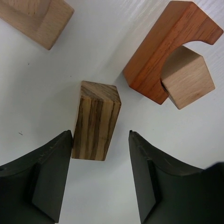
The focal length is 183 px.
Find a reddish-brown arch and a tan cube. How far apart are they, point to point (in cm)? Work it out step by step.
Reddish-brown arch: pixel (161, 60), depth ≈ 11.5 cm
Tan cube: pixel (189, 77), depth ≈ 12.3 cm
Gap in the image plane ≈ 2.3 cm
Depth gap = 12.3 - 11.5 = 0.8 cm
Distance = √(gap in the image plane² + depth gap²) = √(2.3² + 0.8²) = 2.4 cm
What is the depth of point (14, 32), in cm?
12.5
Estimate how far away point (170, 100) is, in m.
0.166
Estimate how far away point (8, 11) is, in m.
0.106
